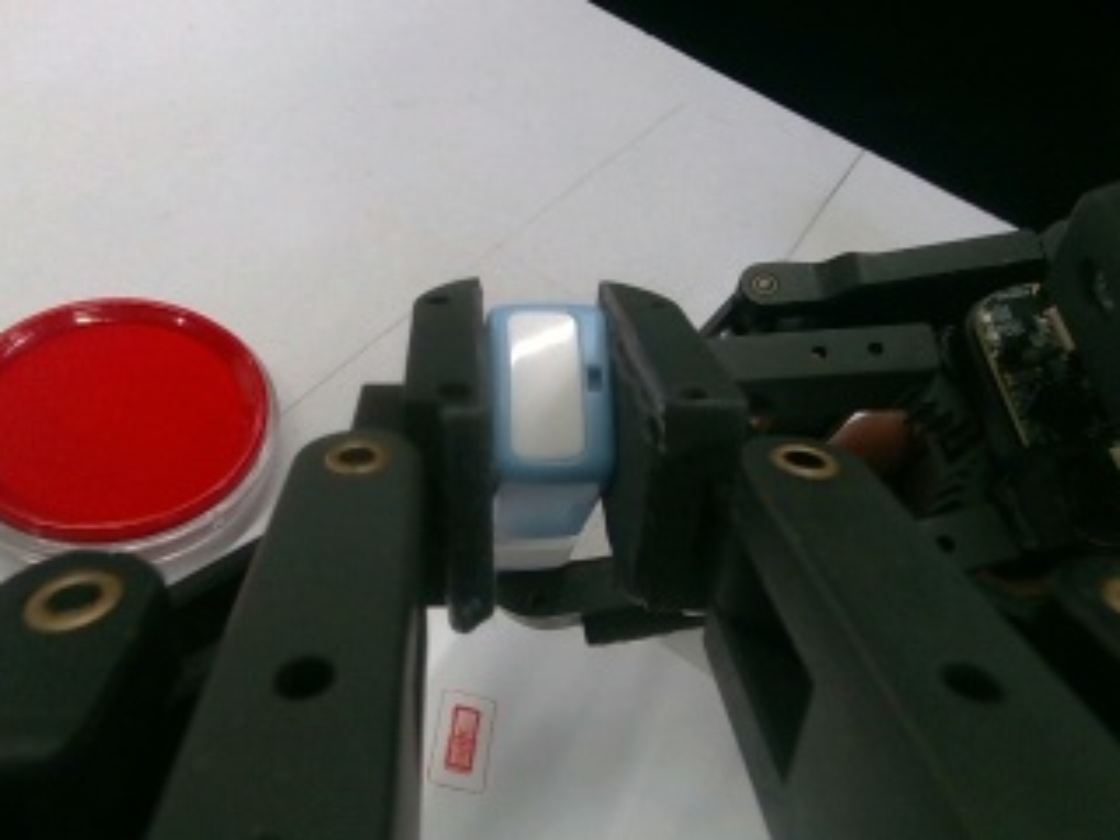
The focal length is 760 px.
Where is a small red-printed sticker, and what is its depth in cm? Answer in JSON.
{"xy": [467, 712], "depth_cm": 17.9}
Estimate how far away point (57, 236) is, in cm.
24.0
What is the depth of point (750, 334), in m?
0.150
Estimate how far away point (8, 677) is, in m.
0.053
